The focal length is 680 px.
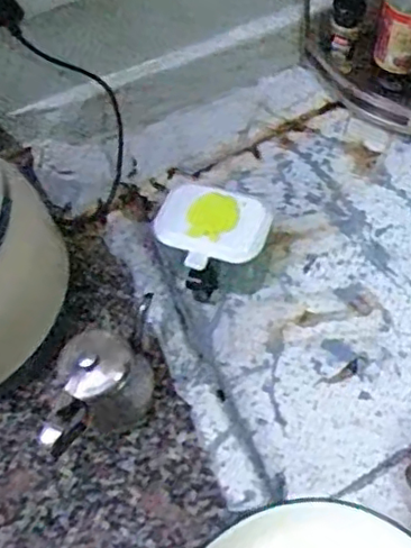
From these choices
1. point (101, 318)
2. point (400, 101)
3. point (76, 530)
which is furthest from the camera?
point (400, 101)

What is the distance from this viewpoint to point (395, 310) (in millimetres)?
720

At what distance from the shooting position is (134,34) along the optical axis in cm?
77.3

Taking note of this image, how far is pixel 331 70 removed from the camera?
84.6 cm

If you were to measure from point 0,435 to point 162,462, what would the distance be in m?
0.157

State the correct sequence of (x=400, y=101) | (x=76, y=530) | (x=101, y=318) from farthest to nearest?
1. (x=400, y=101)
2. (x=101, y=318)
3. (x=76, y=530)

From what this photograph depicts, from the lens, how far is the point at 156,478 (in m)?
0.662

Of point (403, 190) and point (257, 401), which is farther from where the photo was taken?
point (403, 190)

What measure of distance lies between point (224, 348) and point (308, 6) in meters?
0.428

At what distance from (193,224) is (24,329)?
0.185 meters

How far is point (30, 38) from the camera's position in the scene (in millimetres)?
687

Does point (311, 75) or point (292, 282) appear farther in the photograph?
point (311, 75)

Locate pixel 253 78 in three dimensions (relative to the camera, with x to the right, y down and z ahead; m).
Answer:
(0.062, -0.258, 0.871)

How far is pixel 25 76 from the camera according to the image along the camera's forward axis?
2.501ft

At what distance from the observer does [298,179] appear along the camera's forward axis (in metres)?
0.806

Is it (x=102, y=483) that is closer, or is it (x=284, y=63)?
(x=102, y=483)

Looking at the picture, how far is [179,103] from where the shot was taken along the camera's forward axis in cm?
86.9

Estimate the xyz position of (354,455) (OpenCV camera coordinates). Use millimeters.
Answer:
(142, 169, 663)

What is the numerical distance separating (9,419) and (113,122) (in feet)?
1.150

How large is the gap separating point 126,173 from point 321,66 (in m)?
0.288

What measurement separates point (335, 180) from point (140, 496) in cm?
40.0

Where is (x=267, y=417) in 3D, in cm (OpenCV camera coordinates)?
(6.3, 13.6, 68.7)

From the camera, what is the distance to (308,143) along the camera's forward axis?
2.730 ft
